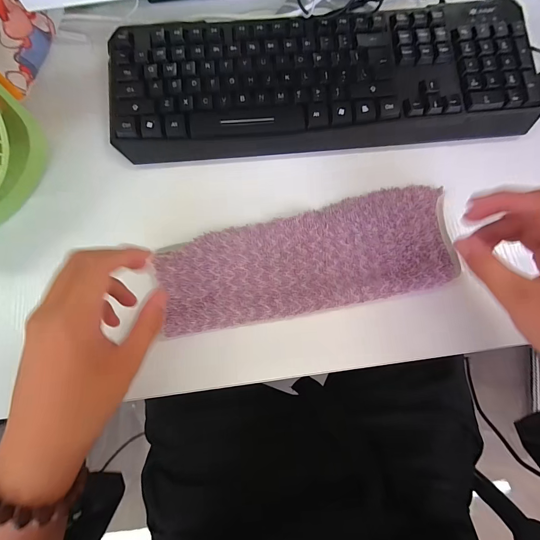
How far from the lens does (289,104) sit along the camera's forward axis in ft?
1.009

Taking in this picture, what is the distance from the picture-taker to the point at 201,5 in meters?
0.364

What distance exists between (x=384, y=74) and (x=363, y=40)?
0.043 metres

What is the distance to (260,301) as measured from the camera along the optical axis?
272mm

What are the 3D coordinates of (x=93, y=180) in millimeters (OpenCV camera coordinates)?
(-178, -89, 310)

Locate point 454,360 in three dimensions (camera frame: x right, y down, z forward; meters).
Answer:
(0.250, 0.124, 0.417)

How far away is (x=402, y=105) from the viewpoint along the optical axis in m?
0.310

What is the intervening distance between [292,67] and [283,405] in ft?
1.339

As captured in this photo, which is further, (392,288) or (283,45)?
(283,45)

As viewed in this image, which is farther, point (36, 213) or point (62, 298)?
point (36, 213)

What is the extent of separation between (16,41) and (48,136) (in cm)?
9.4

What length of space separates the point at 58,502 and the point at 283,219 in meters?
0.264

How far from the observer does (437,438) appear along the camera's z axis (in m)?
0.385

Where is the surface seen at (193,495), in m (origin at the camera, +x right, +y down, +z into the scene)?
(-0.094, 0.277, 0.371)

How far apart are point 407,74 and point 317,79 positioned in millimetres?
93

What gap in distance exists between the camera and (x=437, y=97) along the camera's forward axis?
30.9 cm

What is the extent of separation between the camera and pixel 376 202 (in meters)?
0.302

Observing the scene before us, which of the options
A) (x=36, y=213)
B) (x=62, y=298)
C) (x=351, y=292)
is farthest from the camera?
(x=36, y=213)

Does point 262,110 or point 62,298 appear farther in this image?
point 262,110

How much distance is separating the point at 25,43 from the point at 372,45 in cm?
34.5

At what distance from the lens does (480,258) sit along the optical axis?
0.215 meters

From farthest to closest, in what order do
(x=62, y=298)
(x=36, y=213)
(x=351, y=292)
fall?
(x=36, y=213) → (x=351, y=292) → (x=62, y=298)

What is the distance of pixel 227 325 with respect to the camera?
269 millimetres
